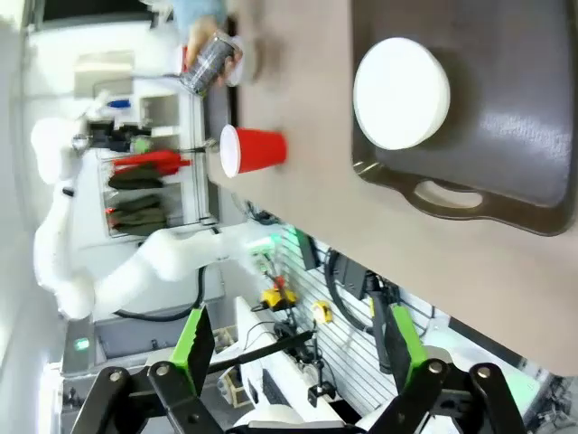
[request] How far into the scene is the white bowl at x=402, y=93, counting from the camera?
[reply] 0.288 m
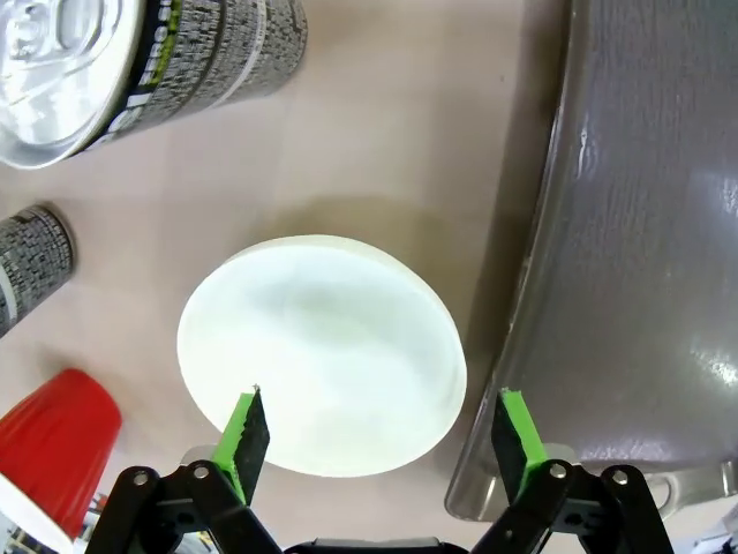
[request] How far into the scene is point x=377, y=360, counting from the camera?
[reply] 0.146 m
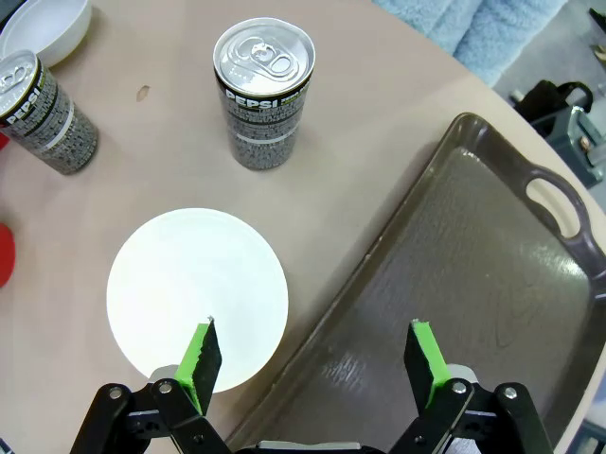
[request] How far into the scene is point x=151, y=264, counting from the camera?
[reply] 0.193 m
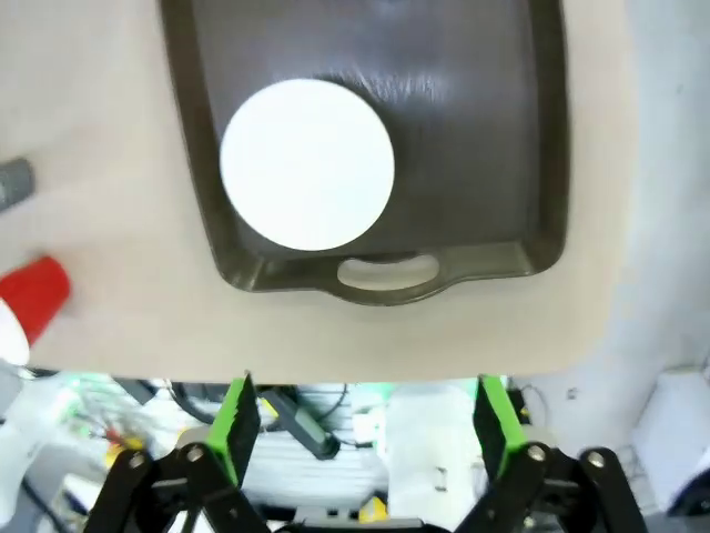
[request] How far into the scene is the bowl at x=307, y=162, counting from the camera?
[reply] 0.250 m
